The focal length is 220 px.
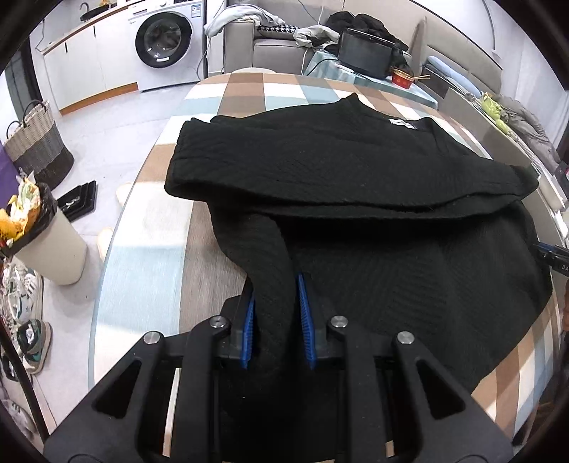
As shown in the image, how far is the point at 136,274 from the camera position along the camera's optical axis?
13.1cm

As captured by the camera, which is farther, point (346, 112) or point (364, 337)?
point (346, 112)

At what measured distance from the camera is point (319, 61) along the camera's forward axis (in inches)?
39.73

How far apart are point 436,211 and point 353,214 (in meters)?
0.09

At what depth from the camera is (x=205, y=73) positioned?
1.42 metres

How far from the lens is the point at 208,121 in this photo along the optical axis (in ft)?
0.81

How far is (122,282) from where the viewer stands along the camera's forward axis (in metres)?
0.13

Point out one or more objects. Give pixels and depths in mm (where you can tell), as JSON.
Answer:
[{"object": "grey sofa", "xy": [270, 43], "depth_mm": 1125}, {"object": "woven basket", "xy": [36, 142]}, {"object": "black knitted sweater", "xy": [356, 171]}, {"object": "checked tablecloth", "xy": [149, 256], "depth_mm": 140}, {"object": "black screen", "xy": [366, 53], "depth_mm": 722}, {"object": "bin", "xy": [50, 242]}]

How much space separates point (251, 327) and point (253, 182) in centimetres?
7.9

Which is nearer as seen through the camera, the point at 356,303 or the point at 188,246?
the point at 356,303

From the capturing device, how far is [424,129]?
0.28 meters

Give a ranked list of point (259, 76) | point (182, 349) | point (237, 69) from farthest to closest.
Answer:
point (237, 69)
point (259, 76)
point (182, 349)

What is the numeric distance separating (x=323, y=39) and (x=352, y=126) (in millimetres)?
1418

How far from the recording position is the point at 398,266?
0.14m

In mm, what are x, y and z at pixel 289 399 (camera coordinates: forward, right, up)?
(88, 6, -94)

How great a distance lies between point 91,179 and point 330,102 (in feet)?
3.83

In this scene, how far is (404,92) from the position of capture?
79.8 centimetres

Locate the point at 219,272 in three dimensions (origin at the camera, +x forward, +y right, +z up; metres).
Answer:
(0.140, -0.039, -0.033)
